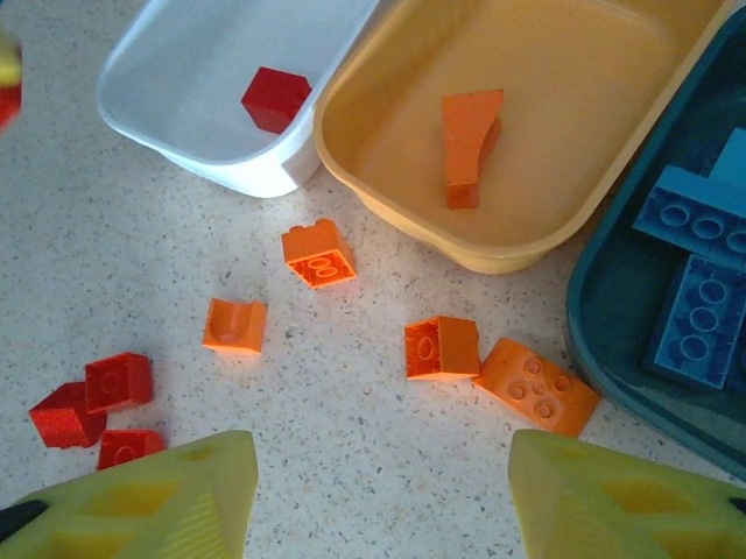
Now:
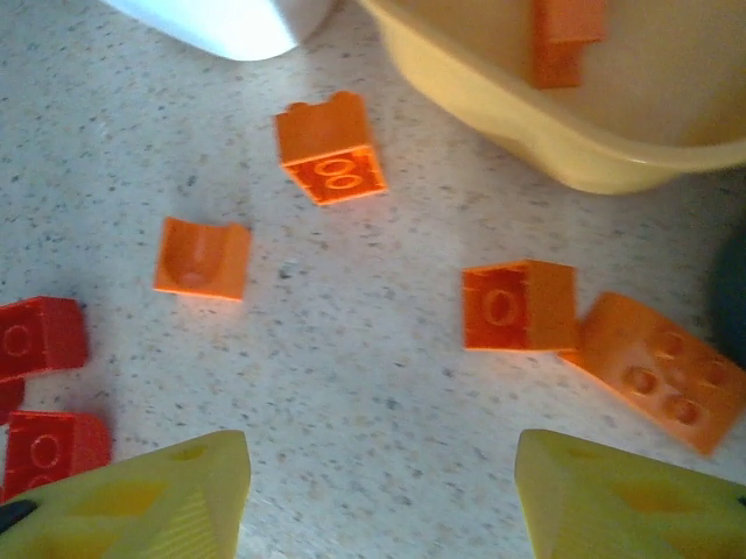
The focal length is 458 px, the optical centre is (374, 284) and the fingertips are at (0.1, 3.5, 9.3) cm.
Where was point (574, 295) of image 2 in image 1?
[478, 340]
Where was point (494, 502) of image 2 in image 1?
[433, 488]
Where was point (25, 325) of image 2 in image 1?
[115, 372]
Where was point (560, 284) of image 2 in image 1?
[462, 331]
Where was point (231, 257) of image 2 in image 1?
[254, 324]
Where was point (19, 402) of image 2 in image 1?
[105, 427]
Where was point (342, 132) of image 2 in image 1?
[322, 242]
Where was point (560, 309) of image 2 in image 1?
[462, 347]
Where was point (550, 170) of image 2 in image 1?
[459, 262]
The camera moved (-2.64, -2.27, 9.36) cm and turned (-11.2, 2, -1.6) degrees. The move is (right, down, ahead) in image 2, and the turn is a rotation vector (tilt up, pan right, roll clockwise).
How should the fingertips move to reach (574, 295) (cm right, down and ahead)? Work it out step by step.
Match in image 1: (478, 340)
Lens distortion: small
With the camera's turn undone = (478, 340) rotated by (11.2, -2, 1.6) degrees = (460, 253)
Parallax in x = 460 − 574 = -114 px
Pixels from centre = 460 − 374 = 86 px
Depth = (focal length × move right − pixels from centre × move ahead) / parallax = (458 × (-2.64) − 86 × 9.36) / (-114) = (-1209.12 − 804.96) / (-114) = -2014.08 / (-114) = 17.7 cm
Right of the camera = (x − centre x) × depth / focal length = (574 − 374) × 17.7 / 458 = 7.7 cm
Down from the camera = (y − centre y) × depth / focal length = (295 − 284) × 17.7 / 458 = 0.4 cm
Offset = (right, down, depth) − fingertips = (7.7, 0.4, 17.7) − (0.1, 3.5, 9.3) = (7.6, -3.1, 8.4) cm
Between the fingers? no
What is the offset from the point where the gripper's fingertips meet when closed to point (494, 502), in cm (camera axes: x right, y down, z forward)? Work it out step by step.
Match in image 1: (433, 488)
Lens distortion: small
With the camera's turn undone = (433, 488) rotated by (11.2, -2, 1.6) degrees = (409, 389)
Parallax in y = 389 − 502 = -113 px
Pixels from centre = 389 − 284 = 105 px
Depth = (focal length × move down − pixels from centre × move ahead) / parallax = (458 × (-2.27) − 105 × 9.36) / (-113) = (-1039.66 − 982.8) / (-113) = -2022.46 / (-113) = 17.9 cm
Right of the camera = (x − centre x) × depth / focal length = (494 − 374) × 17.9 / 458 = 4.7 cm
Down from the camera = (y − centre y) × depth / focal length = (502 − 284) × 17.9 / 458 = 8.5 cm
Offset = (right, down, depth) − fingertips = (4.7, 8.5, 17.9) − (0.1, 3.5, 9.3) = (4.6, 5.0, 8.6) cm
Between the fingers? no
